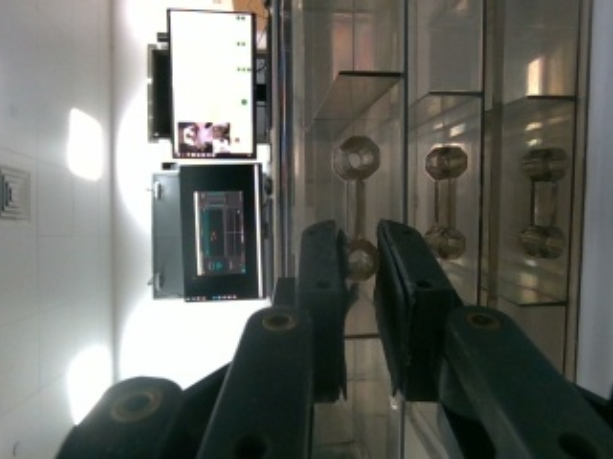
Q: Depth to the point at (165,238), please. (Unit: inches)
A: 117.7in from the camera.
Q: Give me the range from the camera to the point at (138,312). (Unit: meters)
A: Roughly 3.164m.
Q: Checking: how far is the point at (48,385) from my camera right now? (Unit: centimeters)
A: 258.6cm, roughly.
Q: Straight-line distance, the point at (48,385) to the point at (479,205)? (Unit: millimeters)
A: Looks like 3111mm.
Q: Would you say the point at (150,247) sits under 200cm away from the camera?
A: no
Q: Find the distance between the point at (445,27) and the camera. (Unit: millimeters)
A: Roughly 123mm.
